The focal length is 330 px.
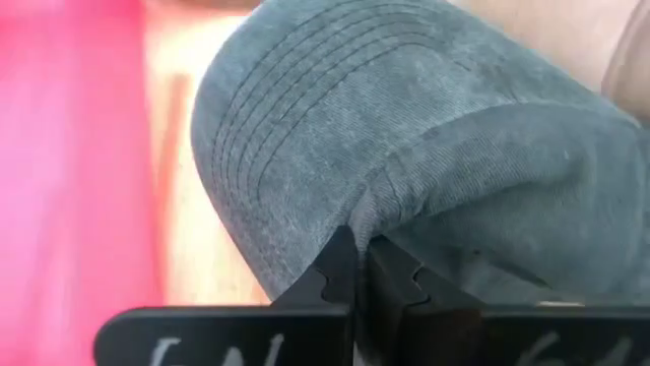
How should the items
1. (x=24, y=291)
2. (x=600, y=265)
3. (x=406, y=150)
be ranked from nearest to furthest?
(x=406, y=150) → (x=600, y=265) → (x=24, y=291)

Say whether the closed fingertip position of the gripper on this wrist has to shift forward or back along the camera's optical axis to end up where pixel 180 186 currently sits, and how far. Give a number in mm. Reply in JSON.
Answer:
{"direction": "forward", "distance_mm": 91}

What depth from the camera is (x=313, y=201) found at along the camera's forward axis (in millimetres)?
107

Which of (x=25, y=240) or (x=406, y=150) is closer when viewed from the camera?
(x=406, y=150)

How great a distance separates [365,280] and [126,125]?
0.194 m

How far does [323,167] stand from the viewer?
106 millimetres

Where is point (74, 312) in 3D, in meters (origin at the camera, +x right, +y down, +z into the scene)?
(-0.151, 0.075, 0.194)

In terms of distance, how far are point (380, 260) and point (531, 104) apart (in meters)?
0.076

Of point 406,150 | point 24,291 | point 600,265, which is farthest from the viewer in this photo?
point 24,291

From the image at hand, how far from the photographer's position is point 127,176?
0.668 feet

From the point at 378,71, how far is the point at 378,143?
0.027m

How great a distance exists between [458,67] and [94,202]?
21.6cm

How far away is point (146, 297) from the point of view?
193mm

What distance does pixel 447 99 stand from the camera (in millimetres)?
104

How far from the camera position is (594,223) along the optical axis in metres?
0.119

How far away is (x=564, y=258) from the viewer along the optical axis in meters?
0.121

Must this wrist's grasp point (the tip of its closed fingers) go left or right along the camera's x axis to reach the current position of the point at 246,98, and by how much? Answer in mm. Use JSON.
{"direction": "left", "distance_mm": 40}

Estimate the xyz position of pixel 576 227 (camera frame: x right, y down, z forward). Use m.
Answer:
(0.090, 0.015, 0.117)

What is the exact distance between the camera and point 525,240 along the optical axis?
0.116 m

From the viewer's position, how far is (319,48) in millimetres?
115

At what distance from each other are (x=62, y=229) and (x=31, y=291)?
40 millimetres

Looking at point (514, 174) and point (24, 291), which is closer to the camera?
point (514, 174)

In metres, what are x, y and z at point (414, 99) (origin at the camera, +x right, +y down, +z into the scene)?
(0.028, -0.028, 0.104)

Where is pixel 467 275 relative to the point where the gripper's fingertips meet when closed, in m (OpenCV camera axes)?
(0.040, 0.013, 0.008)

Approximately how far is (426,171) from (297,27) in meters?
0.070

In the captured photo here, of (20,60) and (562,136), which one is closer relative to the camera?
(562,136)

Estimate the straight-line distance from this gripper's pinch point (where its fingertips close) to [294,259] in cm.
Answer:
2.3
